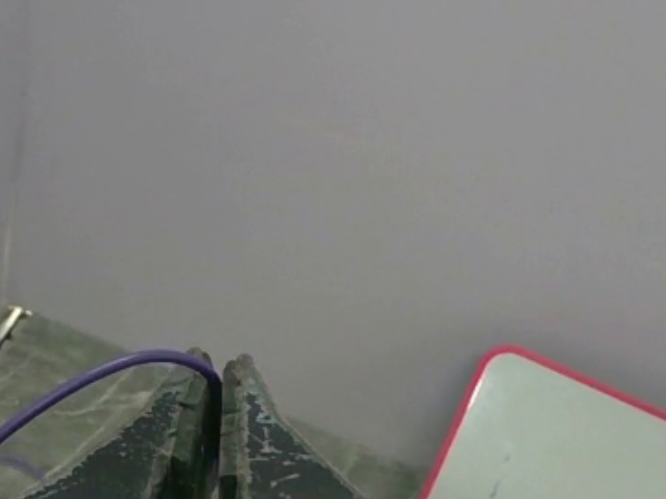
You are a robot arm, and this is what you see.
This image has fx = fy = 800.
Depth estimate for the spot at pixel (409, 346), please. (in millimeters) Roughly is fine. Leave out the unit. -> 699
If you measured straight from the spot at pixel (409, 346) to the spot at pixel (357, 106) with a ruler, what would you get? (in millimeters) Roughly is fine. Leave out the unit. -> 232
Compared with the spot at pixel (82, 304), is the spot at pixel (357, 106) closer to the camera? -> Yes.
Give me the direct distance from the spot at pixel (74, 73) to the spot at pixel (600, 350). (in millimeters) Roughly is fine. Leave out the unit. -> 466
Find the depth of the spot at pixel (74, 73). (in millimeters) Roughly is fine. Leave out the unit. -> 596
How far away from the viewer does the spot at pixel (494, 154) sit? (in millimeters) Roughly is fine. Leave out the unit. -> 570
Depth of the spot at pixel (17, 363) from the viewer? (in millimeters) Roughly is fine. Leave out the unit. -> 715
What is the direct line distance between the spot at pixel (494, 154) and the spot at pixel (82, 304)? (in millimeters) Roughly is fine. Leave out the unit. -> 416
